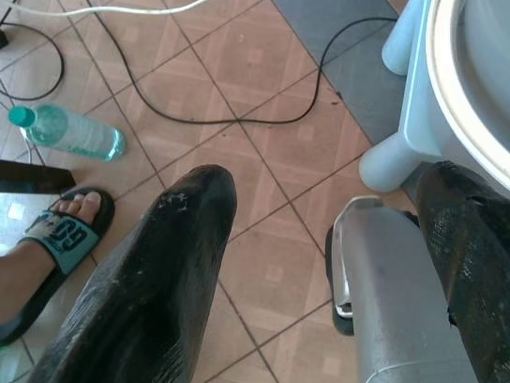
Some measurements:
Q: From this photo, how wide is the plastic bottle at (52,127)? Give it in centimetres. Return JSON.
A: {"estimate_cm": 6.3}
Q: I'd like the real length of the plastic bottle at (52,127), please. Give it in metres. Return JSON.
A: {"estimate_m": 0.210}
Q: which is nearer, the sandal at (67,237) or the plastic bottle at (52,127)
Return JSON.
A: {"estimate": "plastic bottle"}
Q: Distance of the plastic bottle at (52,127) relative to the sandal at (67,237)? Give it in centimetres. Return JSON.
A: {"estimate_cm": 21.9}
